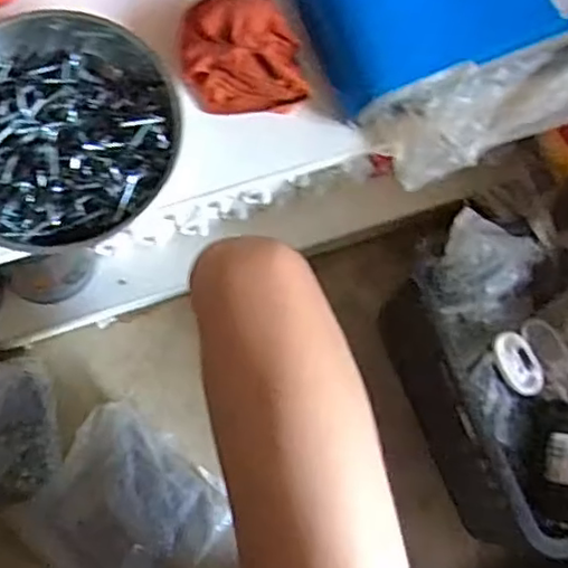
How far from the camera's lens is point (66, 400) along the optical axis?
831 millimetres

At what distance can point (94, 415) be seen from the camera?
32.46 inches

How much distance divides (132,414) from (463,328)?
1.280 ft

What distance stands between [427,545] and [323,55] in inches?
23.05

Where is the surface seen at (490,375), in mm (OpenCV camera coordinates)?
(207, 92, 740)

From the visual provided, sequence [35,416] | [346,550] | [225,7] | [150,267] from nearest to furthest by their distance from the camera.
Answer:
[346,550] < [225,7] < [35,416] < [150,267]

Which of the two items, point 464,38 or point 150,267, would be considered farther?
point 150,267

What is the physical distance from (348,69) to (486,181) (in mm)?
345

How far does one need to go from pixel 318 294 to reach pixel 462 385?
24.1 centimetres

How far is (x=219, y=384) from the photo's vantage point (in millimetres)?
558

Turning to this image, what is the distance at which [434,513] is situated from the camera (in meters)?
0.866

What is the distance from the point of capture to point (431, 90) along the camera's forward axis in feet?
1.872

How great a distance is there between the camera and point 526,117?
0.616 meters

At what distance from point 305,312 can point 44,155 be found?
232mm

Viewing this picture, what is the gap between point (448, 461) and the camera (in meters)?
0.861

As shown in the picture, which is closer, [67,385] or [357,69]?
[357,69]

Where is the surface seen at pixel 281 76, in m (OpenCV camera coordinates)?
(-0.003, -0.166, 0.561)

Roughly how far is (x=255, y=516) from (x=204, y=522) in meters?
0.303

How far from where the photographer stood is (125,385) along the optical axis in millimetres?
846

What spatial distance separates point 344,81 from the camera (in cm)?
59.0

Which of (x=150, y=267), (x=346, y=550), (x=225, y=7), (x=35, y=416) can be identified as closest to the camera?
(x=346, y=550)

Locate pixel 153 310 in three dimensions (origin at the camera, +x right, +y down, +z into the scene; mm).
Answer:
(-167, 33, 889)

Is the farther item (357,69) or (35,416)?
(35,416)
